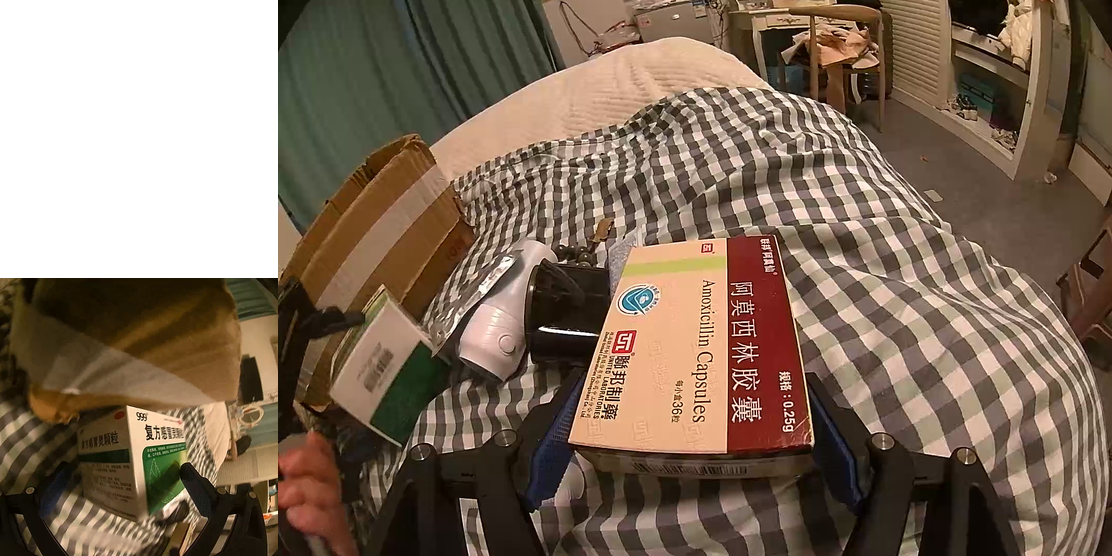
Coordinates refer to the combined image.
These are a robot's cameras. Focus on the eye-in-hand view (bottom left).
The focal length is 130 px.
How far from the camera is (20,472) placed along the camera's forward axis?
6.5 cm

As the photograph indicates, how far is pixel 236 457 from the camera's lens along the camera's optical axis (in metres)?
1.294

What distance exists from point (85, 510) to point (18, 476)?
0.237 ft

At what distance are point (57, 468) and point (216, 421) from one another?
474 mm

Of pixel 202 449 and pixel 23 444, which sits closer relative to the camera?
pixel 23 444

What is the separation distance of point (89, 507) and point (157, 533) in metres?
0.164

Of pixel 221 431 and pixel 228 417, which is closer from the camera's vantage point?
pixel 221 431

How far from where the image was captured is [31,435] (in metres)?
0.082

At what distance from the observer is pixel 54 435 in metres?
0.099

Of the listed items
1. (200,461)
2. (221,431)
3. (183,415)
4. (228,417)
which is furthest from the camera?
(228,417)

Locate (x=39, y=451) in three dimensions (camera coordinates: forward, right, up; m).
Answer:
(0.085, -0.083, -0.028)

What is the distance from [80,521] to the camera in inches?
3.45

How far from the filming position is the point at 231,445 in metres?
1.299

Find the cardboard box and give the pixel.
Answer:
[152, 349]

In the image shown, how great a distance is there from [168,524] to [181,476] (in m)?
0.146

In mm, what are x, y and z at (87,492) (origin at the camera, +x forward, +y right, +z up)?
(98, -45, -69)

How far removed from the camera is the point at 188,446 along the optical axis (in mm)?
286

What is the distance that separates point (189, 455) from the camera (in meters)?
0.292
